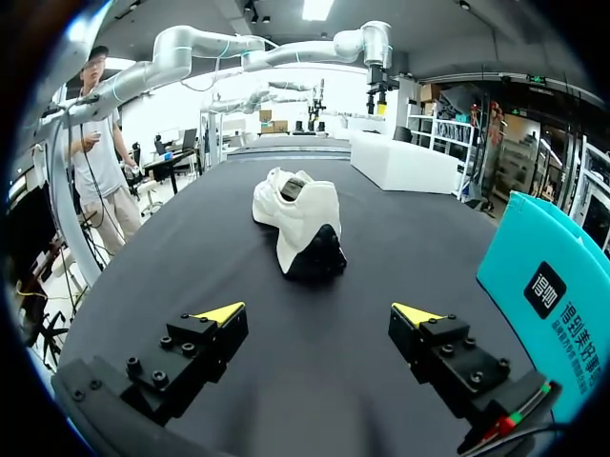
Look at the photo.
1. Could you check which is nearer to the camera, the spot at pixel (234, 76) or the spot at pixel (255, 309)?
The spot at pixel (255, 309) is closer to the camera.
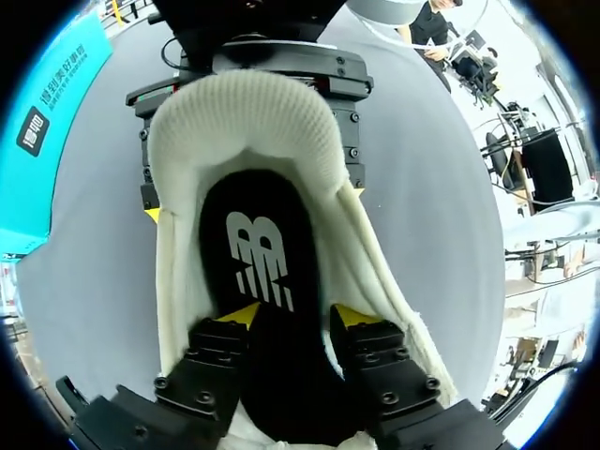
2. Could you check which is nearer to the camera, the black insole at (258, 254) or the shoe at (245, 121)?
The shoe is closer to the camera.
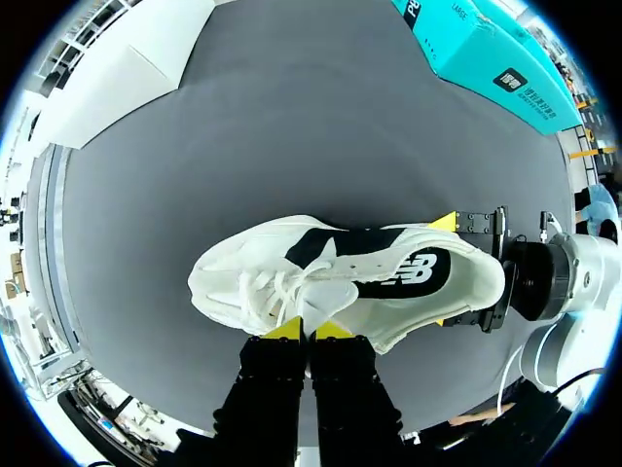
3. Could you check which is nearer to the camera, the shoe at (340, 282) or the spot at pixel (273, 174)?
The shoe at (340, 282) is closer to the camera.
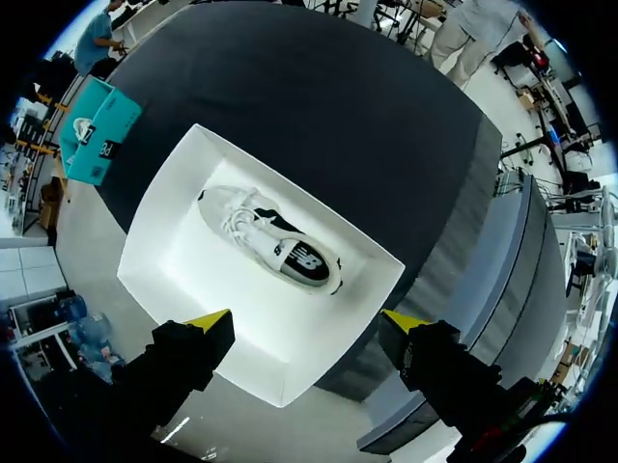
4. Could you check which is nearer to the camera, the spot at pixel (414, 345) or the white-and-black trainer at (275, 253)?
The spot at pixel (414, 345) is closer to the camera.
